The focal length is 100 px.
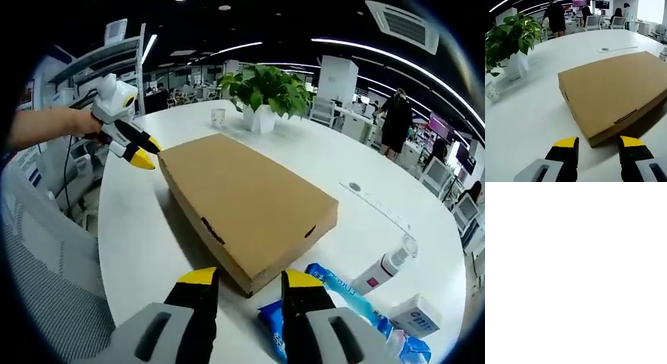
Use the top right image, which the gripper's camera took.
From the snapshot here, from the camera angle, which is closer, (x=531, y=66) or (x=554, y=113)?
(x=554, y=113)

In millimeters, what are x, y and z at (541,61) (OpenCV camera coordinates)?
(-195, -157, 506)

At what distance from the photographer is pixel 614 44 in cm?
54.9

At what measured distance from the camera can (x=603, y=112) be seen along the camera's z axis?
0.132 metres

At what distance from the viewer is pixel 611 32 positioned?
0.819 metres

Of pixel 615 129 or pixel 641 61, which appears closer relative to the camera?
pixel 615 129

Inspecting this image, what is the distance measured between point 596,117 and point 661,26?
5.004 m

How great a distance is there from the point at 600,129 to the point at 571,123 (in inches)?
4.82

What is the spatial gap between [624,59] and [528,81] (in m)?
0.374

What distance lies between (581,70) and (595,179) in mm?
225

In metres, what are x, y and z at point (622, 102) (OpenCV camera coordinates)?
(0.069, 0.017, 0.135)

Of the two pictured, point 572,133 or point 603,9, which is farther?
point 603,9

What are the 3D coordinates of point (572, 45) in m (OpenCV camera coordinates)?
(-0.039, -0.300, 0.612)

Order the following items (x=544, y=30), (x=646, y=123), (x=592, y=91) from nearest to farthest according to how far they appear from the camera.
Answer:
1. (x=592, y=91)
2. (x=646, y=123)
3. (x=544, y=30)

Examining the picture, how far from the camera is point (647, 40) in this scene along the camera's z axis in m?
0.626

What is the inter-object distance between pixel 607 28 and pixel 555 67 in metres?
3.191

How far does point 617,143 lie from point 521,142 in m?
0.242

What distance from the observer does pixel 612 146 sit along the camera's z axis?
17.0cm

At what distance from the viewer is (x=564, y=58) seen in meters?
0.483

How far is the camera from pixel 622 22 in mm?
2198

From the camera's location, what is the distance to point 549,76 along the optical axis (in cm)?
38.8

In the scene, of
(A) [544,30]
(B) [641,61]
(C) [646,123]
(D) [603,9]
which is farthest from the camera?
(D) [603,9]

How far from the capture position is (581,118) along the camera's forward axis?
13.3 cm
